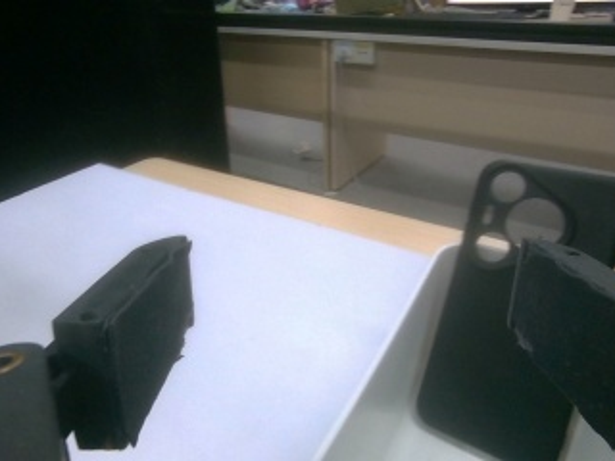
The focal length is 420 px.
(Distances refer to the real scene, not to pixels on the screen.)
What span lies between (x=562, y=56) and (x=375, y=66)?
2.058 feet

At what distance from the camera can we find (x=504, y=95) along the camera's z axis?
1.42m

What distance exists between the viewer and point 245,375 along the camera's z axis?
0.965ft

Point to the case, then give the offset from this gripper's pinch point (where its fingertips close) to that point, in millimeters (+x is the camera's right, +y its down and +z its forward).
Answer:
(481, 375), offset (89, 74, 123)

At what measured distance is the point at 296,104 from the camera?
1.87 metres

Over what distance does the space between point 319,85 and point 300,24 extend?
0.48 metres

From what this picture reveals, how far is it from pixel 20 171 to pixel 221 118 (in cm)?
64.1

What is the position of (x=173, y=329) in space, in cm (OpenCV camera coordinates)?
(-2.8, 2.1, 8.7)

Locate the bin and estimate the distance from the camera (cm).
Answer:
(381, 354), 18.3 cm

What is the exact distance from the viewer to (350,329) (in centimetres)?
32.9

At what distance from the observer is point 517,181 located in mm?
233

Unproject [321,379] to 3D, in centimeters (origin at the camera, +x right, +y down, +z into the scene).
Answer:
(1.0, 10.3, 28.8)

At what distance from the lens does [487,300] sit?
236 mm

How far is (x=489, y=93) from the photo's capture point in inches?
56.79

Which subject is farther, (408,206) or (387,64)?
(408,206)

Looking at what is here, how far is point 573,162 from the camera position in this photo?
4.615 feet

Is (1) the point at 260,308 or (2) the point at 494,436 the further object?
(1) the point at 260,308

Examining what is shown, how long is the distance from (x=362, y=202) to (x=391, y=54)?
61.9cm

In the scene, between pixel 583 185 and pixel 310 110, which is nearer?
pixel 583 185
